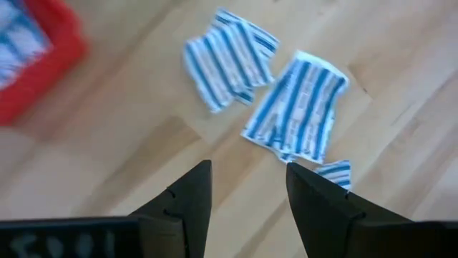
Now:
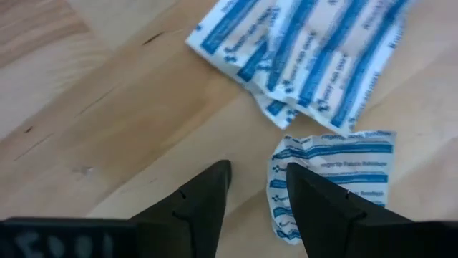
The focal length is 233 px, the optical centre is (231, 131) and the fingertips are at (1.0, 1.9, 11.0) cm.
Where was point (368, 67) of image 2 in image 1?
[324, 129]
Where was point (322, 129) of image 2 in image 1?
[310, 161]
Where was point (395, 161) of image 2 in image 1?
[353, 173]
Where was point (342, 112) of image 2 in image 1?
[317, 153]
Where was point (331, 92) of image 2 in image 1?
[309, 144]
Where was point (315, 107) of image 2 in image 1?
[303, 152]
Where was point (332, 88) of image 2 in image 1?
[309, 142]
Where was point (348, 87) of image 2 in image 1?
[317, 140]
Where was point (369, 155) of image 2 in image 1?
[339, 172]
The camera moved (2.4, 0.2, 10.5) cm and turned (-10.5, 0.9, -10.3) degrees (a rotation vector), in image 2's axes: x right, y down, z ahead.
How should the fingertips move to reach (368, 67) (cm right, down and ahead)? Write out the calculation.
Same point in image 1: (324, 129)
Lens distortion: small
Corrected for the turn = (324, 129) rotated by (10.5, -0.9, 10.3) degrees = (324, 103)
Shift in x = 324 - 368 = -44 px
Pixels from centre = 324 - 231 = 93 px
Depth = (focal length * move right - pixels from centre * move ahead) / shift = (233 * 2.4 - 93 * 10.5) / (-44) = (559.2 - 976.5) / (-44) = -417.3 / (-44) = 9.5 cm
Right of the camera = (x - centre x) * depth / focal length = (368 - 231) * 9.5 / 233 = 5.6 cm
Down from the camera = (y - centre y) * depth / focal length = (67 - 131) * 9.5 / 233 = -2.6 cm
Offset = (right, down, depth) - fingertips = (5.6, -2.6, 9.5) - (1.0, 1.9, 11.0) = (4.6, -4.5, -1.5) cm
Between the fingers? no
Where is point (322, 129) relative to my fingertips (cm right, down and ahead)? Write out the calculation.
Same point in image 1: (310, 161)
Lens distortion: small
Corrected for the turn = (310, 161) rotated by (10.5, -0.9, 10.3) degrees = (302, 131)
Shift in x = 302 - 322 = -20 px
Pixels from centre = 302 - 231 = 71 px
Depth = (focal length * move right - pixels from centre * move ahead) / shift = (233 * 2.4 - 71 * 10.5) / (-20) = (559.2 - 745.5) / (-20) = -186.3 / (-20) = 9.3 cm
Right of the camera = (x - centre x) * depth / focal length = (322 - 231) * 9.3 / 233 = 3.6 cm
Down from the camera = (y - centre y) * depth / focal length = (129 - 131) * 9.3 / 233 = -0.1 cm
Offset = (right, down, depth) - fingertips = (3.6, -0.1, 9.3) - (1.0, 1.9, 11.0) = (2.6, -2.0, -1.7) cm
Between the fingers? no
